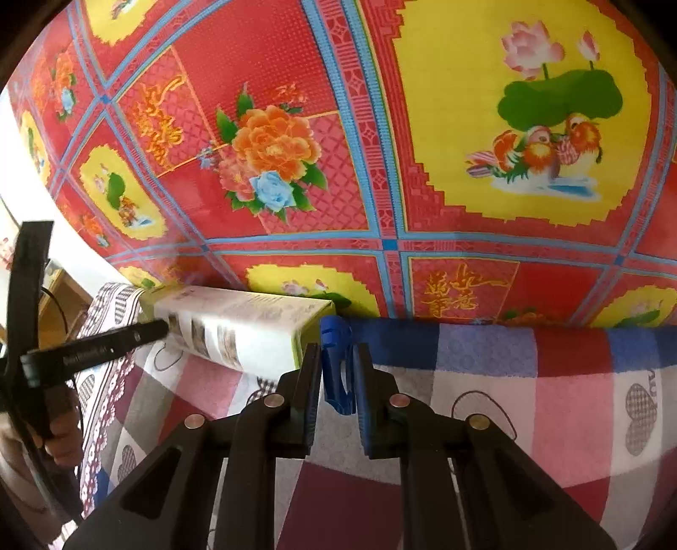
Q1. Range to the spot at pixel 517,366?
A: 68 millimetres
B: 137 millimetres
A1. B: 137 millimetres

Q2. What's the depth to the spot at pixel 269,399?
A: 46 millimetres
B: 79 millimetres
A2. B: 79 millimetres

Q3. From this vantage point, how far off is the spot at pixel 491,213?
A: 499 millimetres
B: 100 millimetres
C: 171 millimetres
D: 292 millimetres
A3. B: 100 millimetres

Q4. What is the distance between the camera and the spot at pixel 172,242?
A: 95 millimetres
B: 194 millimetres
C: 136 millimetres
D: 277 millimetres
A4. B: 194 millimetres

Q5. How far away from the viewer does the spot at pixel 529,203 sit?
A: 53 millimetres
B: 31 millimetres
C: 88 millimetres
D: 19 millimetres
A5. C: 88 millimetres

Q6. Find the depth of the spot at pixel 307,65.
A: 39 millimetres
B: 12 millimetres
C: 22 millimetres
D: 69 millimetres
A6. D: 69 millimetres

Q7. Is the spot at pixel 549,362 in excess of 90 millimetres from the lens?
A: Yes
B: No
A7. A: Yes

